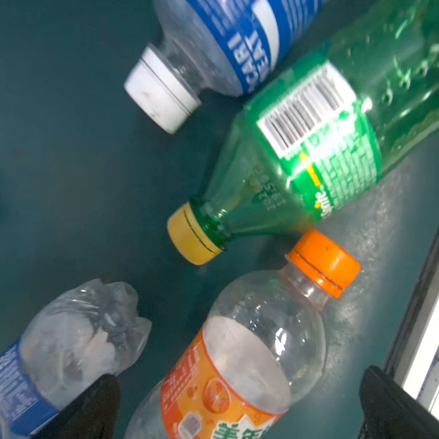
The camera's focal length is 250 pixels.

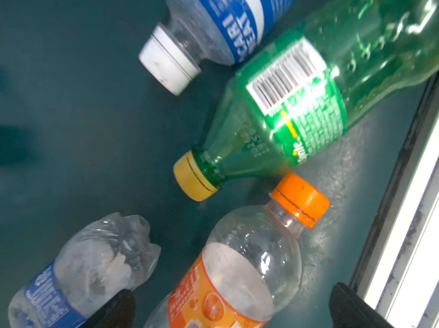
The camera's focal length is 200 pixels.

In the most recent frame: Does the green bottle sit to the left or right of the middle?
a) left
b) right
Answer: b
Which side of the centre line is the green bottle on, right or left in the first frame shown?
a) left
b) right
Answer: b
